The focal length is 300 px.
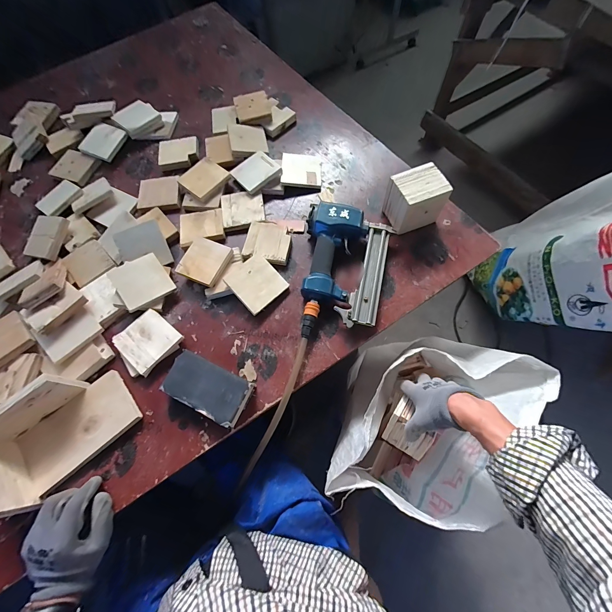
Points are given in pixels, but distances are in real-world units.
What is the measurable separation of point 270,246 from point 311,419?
28.52 inches

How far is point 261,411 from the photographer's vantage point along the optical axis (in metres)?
0.50

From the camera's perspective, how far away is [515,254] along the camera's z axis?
959 millimetres

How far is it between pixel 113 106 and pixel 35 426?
737 mm

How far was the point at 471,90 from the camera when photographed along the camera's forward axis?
1.36 m

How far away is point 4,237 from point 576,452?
1.06 metres

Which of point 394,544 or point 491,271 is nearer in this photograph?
point 394,544

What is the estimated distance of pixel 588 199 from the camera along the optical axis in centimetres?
79.0

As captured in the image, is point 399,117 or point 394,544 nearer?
point 394,544

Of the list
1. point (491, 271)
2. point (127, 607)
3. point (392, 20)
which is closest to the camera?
point (127, 607)

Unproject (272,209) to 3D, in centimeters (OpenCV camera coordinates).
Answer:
(-7.3, -21.2, 66.3)

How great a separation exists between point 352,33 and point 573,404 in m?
2.21

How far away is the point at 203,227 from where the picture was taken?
0.62 meters

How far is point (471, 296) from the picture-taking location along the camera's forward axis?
47.82 inches

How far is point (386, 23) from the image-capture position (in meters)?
1.63

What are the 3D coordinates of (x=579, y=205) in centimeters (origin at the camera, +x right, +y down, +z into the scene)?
(74.0, -27.3, 81.5)

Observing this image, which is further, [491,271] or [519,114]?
[519,114]

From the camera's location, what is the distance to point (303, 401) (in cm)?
104.8

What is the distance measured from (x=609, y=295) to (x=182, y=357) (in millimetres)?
921

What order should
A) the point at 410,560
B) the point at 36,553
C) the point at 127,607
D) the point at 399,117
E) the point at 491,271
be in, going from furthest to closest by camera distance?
the point at 399,117 > the point at 491,271 > the point at 410,560 > the point at 127,607 > the point at 36,553

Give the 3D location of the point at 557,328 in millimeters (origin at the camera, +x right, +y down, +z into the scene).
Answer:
(905, 82, 1083)

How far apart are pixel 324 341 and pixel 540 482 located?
333 mm

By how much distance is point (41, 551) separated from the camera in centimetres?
38.8
